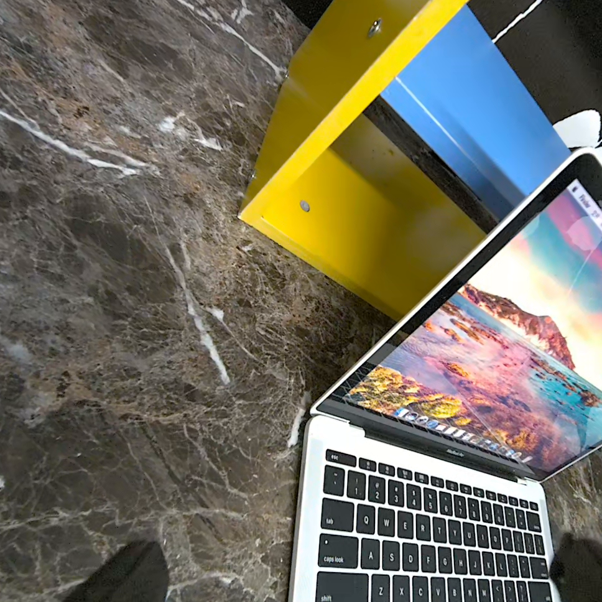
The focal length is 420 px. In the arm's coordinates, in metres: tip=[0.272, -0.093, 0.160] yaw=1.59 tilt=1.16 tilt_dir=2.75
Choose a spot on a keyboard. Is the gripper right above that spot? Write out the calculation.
Keyboard: pixel (426, 553)
Going straight down, the gripper lands at: (139, 570)
Error right in the picture ~ 0.194 m
Error up in the picture ~ 0.013 m
Picture right, in the arm's axes = (cos(yaw), sin(yaw)) = (cos(1.59), sin(1.59)) = (-0.019, 1.000)
Picture up, in the arm's axes = (-sin(yaw), cos(yaw)) = (-1.000, -0.019)
Move = error right * picture right + error up * picture up = 0.194 * (-0.019, 1.000) + 0.013 * (-1.000, -0.019) = (-0.017, 0.194) m
Goal = tip + move = (0.272, -0.093) + (-0.017, 0.194) = (0.255, 0.101) m
Length of the move = sqrt((-0.017)**2 + 0.194**2) = 0.195 m
Lined up (within 0.02 m)? 0.195 >= 0.02, so no
